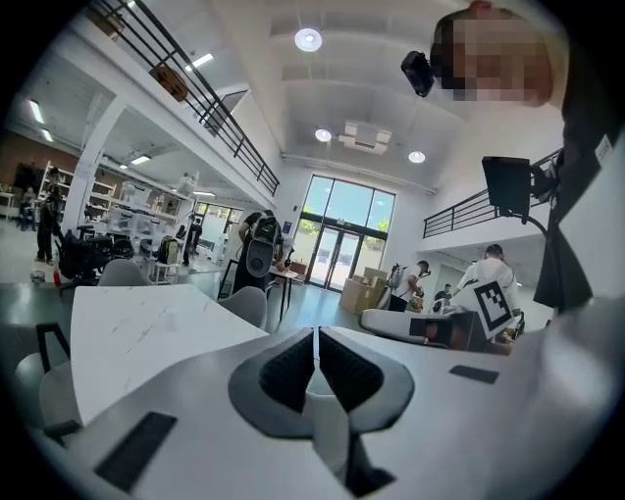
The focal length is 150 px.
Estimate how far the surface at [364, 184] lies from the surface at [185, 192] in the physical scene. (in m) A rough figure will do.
Estimated: 5.7 metres.

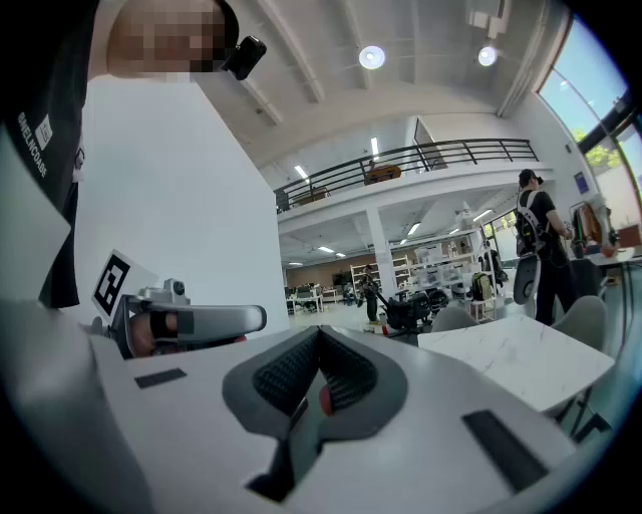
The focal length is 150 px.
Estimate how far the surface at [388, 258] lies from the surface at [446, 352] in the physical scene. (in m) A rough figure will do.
Estimated: 2.2 metres.

